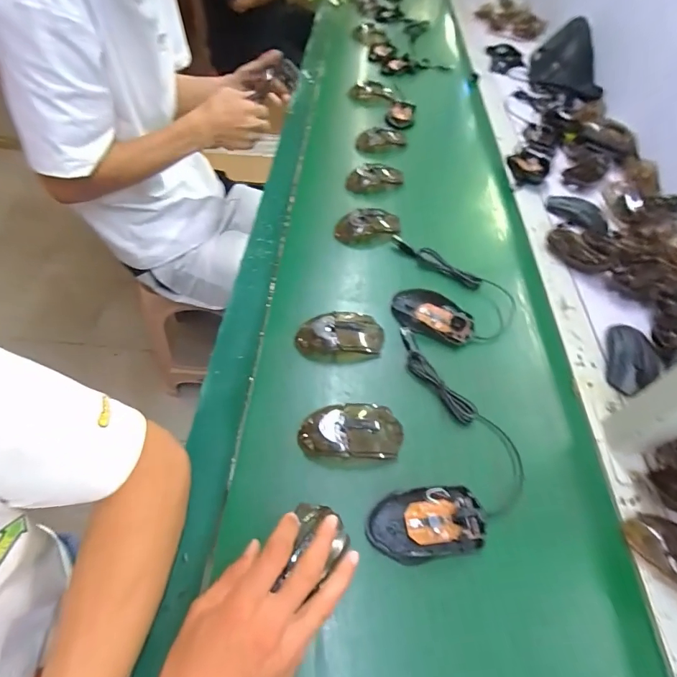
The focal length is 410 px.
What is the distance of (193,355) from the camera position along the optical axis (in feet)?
5.01

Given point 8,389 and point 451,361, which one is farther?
point 451,361

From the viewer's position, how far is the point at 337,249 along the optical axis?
0.63m

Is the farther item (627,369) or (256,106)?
(256,106)

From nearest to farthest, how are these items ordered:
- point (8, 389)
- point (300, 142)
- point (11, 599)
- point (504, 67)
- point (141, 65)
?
point (8, 389) < point (11, 599) < point (141, 65) < point (300, 142) < point (504, 67)

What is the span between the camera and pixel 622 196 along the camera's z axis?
764mm

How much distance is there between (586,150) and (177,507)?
3.220 ft

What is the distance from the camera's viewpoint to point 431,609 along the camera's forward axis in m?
0.55

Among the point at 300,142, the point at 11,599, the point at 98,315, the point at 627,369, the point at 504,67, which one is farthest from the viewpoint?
the point at 98,315

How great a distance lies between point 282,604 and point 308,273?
1.365ft

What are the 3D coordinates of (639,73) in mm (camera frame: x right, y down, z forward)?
(1016, -894, 1375)

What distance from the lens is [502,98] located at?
3.415 feet

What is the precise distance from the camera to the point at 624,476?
44.7 centimetres

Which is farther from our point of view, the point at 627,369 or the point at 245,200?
the point at 245,200

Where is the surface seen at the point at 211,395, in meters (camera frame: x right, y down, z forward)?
(-0.143, 0.064, 0.458)

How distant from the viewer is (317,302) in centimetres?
55.8

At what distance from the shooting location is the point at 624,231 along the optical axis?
0.70 meters

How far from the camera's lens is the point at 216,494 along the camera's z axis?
0.40 meters

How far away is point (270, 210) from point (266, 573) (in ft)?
1.79

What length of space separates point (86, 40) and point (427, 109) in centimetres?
84.6

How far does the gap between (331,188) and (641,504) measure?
2.095 feet

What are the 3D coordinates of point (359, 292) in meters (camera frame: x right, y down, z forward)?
(0.030, -0.066, 0.577)

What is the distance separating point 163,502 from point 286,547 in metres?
0.11
